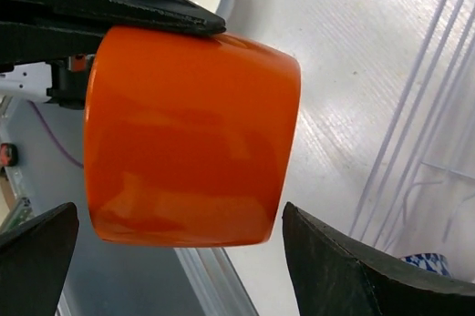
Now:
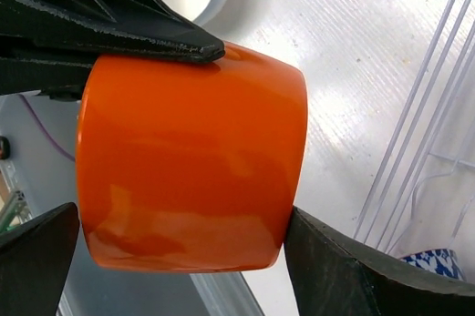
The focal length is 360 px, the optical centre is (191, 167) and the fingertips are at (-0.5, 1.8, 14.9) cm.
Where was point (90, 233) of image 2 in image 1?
[96, 211]
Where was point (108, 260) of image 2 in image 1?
[113, 235]
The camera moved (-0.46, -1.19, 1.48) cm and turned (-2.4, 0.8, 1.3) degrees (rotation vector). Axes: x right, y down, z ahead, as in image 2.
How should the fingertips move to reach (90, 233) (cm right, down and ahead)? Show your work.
In image 1: (96, 211)
Lens distortion: small
With the camera's turn undone = (96, 211) rotated by (2.4, -0.8, -1.3) degrees = (92, 198)
Shift in y = 198 - 233 = -35 px
Pixels from centre = 198 - 167 = 31 px
Depth = (focal length * move down - pixels from centre * move ahead) / shift = (360 * (-1.19) - 31 * 1.48) / (-35) = (-428.4 - 45.88) / (-35) = -474.28 / (-35) = 13.6 cm
Right of the camera = (x - centre x) * depth / focal length = (90 - 191) * 13.6 / 360 = -3.8 cm
Down from the camera = (y - centre y) * depth / focal length = (233 - 167) * 13.6 / 360 = 2.5 cm
Offset = (right, down, depth) - fingertips = (-3.8, 2.5, 13.6) - (-0.5, 1.8, 14.9) = (-3.3, 0.7, -1.3) cm
Would closing now pinch that exact spot? maybe
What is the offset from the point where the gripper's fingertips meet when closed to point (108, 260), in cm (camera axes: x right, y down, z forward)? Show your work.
In image 1: (113, 235)
Lens distortion: small
With the camera's turn undone = (113, 235) rotated by (2.4, -0.8, -1.3) degrees = (110, 221)
Shift in y = 221 - 260 = -39 px
Pixels from centre = 221 - 167 = 54 px
Depth = (focal length * move down - pixels from centre * move ahead) / shift = (360 * (-1.19) - 54 * 1.48) / (-39) = (-428.4 - 79.92) / (-39) = -508.32 / (-39) = 13.0 cm
Right of the camera = (x - centre x) * depth / focal length = (108 - 191) * 13.0 / 360 = -3.0 cm
Down from the camera = (y - centre y) * depth / focal length = (260 - 167) * 13.0 / 360 = 3.4 cm
Offset = (right, down, depth) - fingertips = (-3.0, 3.4, 13.0) - (-0.5, 1.8, 14.9) = (-2.5, 1.6, -1.9) cm
Would closing now pinch that exact spot? maybe
